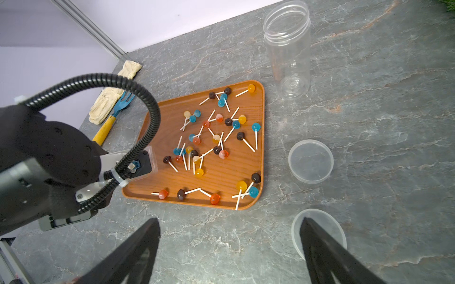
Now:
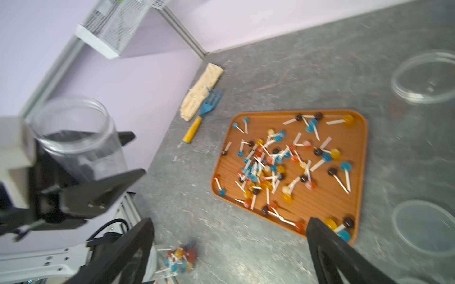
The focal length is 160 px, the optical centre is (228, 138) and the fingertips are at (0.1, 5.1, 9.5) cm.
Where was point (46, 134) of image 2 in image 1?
out of view
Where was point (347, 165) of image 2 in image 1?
[257, 126]
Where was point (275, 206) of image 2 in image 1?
[192, 185]
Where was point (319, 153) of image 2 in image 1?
[230, 123]
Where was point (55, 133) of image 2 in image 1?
out of view
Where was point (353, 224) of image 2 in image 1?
[260, 178]
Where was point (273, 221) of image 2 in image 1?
[191, 203]
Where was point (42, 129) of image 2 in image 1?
out of view
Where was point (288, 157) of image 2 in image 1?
[204, 134]
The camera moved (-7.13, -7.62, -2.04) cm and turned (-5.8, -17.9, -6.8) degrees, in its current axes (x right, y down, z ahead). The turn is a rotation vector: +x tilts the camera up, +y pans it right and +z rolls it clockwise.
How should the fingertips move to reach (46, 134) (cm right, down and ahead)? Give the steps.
Match in image 1: out of view, so can't triangulate
Depth by eye ≈ 13.2 cm
Right of the camera = (x - centre x) × depth / focal length = (46 - 228) × 13.2 / 160 = -15.0 cm
Down from the camera = (y - centre y) × depth / focal length = (134 - 138) × 13.2 / 160 = -0.3 cm
Offset = (right, down, depth) - fingertips = (-15.0, -0.3, 13.2) - (0.1, 5.1, 9.5) = (-15.1, -5.4, 3.7) cm
Is that point where the fingertips would close? no
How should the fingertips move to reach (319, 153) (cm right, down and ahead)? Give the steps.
Match in image 1: (230, 123)
Lens distortion: small
Without the rotation = (230, 123) rotated by (5.8, 17.9, 6.8) degrees = (285, 109)
Parallax in y = 109 - 153 = -44 px
Pixels from centre = 109 - 138 = -29 px
Depth = (focal length × move down - pixels from centre × move ahead) / parallax = (160 × (-7.62) - (-29) × (-2.04)) / (-44) = (-1219.2 - 59.16) / (-44) = -1278.36 / (-44) = 29.1 cm
Right of the camera = (x - centre x) × depth / focal length = (319 - 228) × 29.1 / 160 = 16.6 cm
Down from the camera = (y - centre y) × depth / focal length = (153 - 138) × 29.1 / 160 = 2.7 cm
Offset = (right, down, depth) - fingertips = (16.6, 2.7, 29.1) - (0.1, 5.1, 9.5) = (16.5, -2.4, 19.6) cm
Is that point where the fingertips would close? no
